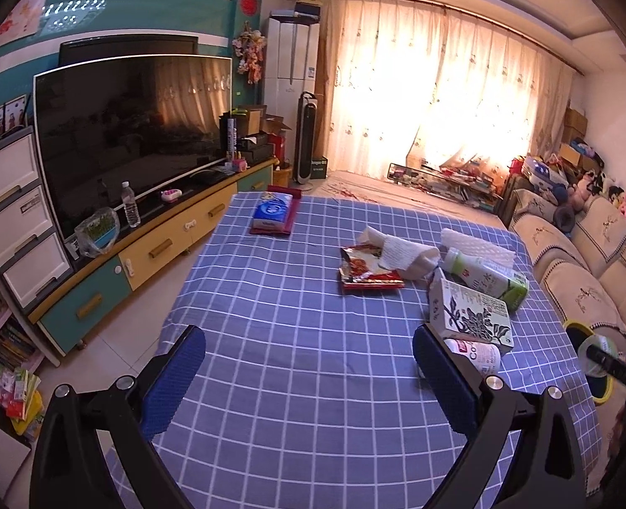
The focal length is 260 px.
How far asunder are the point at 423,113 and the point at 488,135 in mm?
764

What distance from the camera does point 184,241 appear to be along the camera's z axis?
135.6cm

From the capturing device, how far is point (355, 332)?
0.894ft

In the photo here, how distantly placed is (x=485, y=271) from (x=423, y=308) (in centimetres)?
12.1

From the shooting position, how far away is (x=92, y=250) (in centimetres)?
80.4

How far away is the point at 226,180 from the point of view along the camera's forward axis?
1.567 m

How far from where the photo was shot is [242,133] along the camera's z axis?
1.801 m

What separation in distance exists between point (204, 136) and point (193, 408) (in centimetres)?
187.0

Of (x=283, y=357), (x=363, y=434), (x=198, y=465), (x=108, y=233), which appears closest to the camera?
(x=198, y=465)

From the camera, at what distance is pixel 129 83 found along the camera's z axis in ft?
2.847

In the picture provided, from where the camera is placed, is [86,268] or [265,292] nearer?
[265,292]

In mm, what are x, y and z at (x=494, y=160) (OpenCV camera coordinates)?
(2008, -1037, 2177)

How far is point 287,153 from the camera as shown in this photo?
93.49 inches

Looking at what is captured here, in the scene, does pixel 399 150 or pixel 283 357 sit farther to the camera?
pixel 399 150

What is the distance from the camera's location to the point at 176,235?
4.218 ft

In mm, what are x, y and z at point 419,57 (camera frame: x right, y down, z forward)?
(1114, -2033, 1903)

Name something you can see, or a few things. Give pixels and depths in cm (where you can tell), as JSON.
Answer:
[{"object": "white can", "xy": [477, 357], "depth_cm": 19.8}, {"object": "white-and-green carton", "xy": [471, 313], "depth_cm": 24.6}, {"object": "sofa", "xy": [579, 255]}, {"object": "torn red snack wrapper", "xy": [367, 269], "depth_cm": 32.7}, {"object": "television", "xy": [129, 134], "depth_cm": 102.5}, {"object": "green-labelled bottle", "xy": [488, 275], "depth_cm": 31.5}]

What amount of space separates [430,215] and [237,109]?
195.6 centimetres
